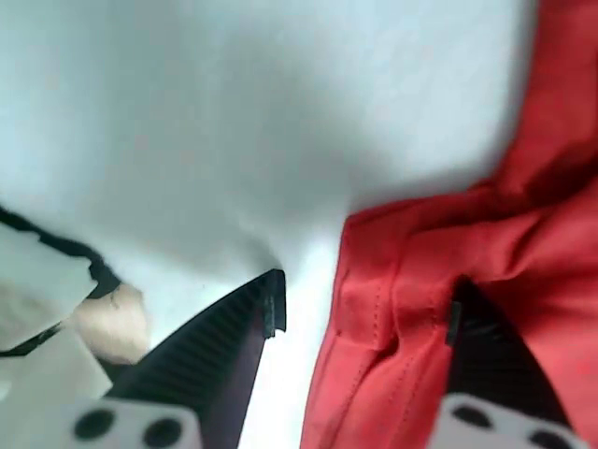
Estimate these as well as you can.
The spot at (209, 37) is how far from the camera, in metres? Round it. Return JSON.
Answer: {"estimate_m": 0.09}
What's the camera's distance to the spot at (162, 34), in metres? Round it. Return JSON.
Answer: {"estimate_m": 0.09}
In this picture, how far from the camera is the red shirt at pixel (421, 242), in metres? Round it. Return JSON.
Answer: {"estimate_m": 0.10}
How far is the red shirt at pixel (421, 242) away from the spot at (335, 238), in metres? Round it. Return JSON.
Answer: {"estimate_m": 0.02}
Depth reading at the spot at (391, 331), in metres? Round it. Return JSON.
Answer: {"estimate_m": 0.11}
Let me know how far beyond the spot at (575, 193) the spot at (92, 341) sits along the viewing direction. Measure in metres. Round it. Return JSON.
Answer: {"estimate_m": 0.04}
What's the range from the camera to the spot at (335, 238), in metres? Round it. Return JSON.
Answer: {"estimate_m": 0.11}
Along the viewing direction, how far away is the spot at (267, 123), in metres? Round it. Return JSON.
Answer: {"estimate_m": 0.09}
